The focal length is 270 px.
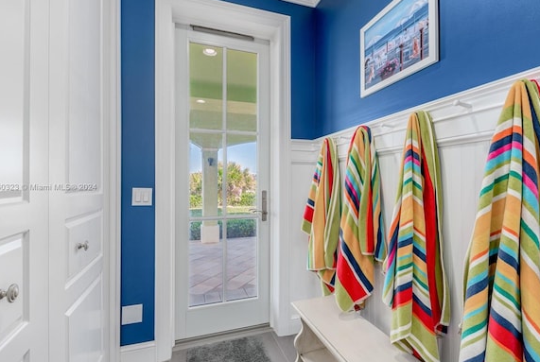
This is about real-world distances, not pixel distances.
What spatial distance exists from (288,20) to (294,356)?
2.41 metres

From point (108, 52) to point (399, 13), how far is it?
5.16 ft

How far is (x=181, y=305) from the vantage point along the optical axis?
1.92 m

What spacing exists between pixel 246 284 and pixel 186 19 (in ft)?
6.65

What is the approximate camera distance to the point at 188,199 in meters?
1.97

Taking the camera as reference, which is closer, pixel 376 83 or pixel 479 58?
pixel 479 58

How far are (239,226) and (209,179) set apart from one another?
44 cm

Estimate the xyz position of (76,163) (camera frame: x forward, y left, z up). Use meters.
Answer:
(1.10, 0.78, 0.07)

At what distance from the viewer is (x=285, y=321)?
1.97 meters

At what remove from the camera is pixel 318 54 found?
2.08 metres

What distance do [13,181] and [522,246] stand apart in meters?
1.36

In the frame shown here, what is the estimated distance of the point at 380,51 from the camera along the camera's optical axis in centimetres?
140

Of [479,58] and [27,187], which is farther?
[479,58]

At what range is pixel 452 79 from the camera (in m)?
1.03

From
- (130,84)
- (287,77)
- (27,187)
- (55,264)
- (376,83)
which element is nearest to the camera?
(27,187)

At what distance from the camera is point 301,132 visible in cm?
207

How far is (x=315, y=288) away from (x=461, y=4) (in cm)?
187

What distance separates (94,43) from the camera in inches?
52.6

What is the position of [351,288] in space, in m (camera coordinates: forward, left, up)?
(1.36, -0.43, -0.56)

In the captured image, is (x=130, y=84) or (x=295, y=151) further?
(x=295, y=151)

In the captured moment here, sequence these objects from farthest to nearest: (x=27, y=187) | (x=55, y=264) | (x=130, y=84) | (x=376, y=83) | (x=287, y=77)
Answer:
1. (x=287, y=77)
2. (x=130, y=84)
3. (x=376, y=83)
4. (x=55, y=264)
5. (x=27, y=187)

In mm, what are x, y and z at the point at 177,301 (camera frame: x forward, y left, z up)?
(1916, 667, -877)

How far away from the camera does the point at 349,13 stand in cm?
169
